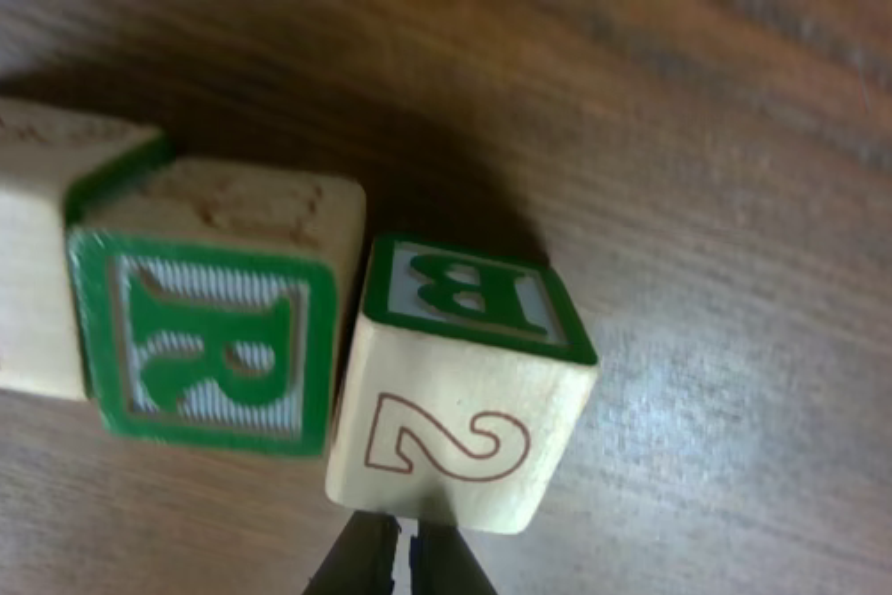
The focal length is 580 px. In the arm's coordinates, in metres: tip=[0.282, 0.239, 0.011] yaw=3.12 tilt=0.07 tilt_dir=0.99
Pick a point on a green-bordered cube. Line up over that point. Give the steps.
Green-bordered cube: pixel (215, 256)
Spot straight below the gripper: (402, 442)
Error right in the picture ≈ -0.019 m
Error up in the picture ≈ 0.052 m
Picture right, in the arm's axes = (cos(yaw), sin(yaw)) = (cos(3.12), sin(3.12)) = (-1.000, 0.022)
Picture up, in the arm's axes = (-sin(yaw), cos(yaw)) = (-0.022, -1.000)
Move = error right × picture right + error up × picture up = -0.019 × (-1.000, 0.022) + 0.052 × (-0.022, -1.000) = (0.018, -0.052) m
New position = tip + move = (0.282, 0.239) + (0.018, -0.052) = (0.300, 0.187) m
Distance to move = √(0.018² + (-0.052)²) = 0.055 m
Already lined up (within 0.02 m)? 0.055 ≥ 0.02, so no
